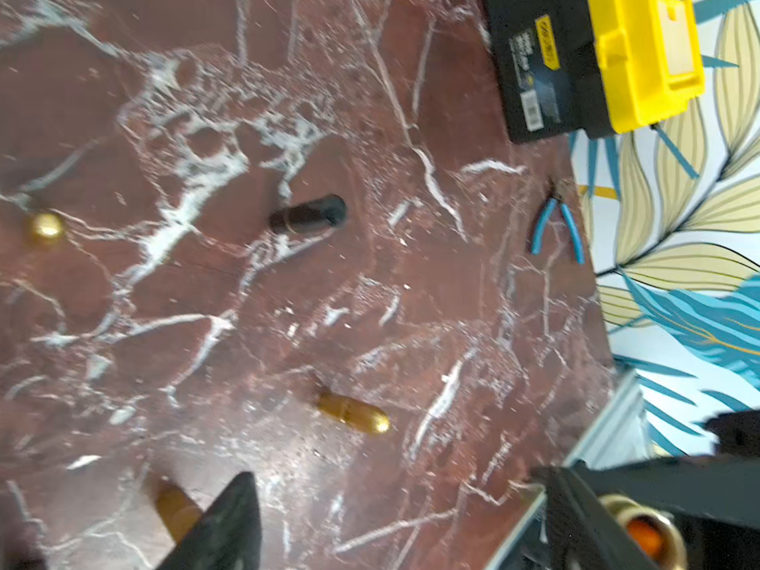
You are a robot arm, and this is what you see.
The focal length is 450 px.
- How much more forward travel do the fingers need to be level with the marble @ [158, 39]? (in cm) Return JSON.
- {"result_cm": 26.2}
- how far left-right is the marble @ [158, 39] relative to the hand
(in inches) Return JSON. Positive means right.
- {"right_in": -6.5}
